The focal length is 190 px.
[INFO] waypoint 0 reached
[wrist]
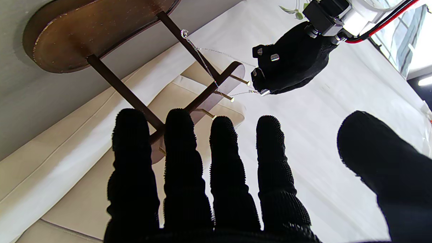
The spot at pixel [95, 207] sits 43.5 cm from the camera.
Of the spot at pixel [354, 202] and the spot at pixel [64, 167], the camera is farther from the spot at pixel [354, 202].
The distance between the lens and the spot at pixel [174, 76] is 53.0 cm.
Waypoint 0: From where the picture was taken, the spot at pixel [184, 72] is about 54.0 cm away.
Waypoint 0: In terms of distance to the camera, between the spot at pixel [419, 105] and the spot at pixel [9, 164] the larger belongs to the spot at pixel [419, 105].
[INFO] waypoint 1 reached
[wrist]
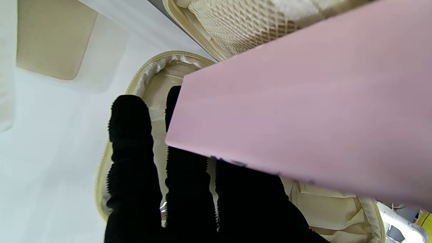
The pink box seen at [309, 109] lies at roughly 5.1 cm from the camera.
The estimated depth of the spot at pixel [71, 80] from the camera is 29.4 cm.
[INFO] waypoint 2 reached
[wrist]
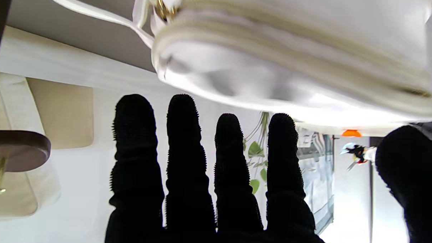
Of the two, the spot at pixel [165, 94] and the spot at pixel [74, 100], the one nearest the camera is the spot at pixel [74, 100].
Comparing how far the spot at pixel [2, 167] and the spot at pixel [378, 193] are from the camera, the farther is the spot at pixel [378, 193].
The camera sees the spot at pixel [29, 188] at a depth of 31.2 cm.
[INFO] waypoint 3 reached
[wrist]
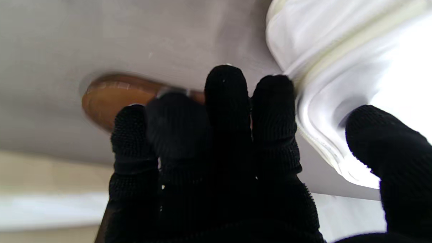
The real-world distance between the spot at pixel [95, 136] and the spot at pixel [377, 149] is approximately 33.7 cm.
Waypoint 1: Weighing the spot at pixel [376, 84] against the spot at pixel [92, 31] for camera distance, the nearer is the spot at pixel [376, 84].
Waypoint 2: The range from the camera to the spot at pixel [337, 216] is 251.4 cm.
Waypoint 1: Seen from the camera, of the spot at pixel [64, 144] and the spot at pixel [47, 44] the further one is the spot at pixel [64, 144].
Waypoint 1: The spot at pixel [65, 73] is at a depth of 28.7 cm.
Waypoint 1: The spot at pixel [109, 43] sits 31.6 cm from the camera.
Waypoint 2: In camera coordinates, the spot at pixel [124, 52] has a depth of 37.2 cm.
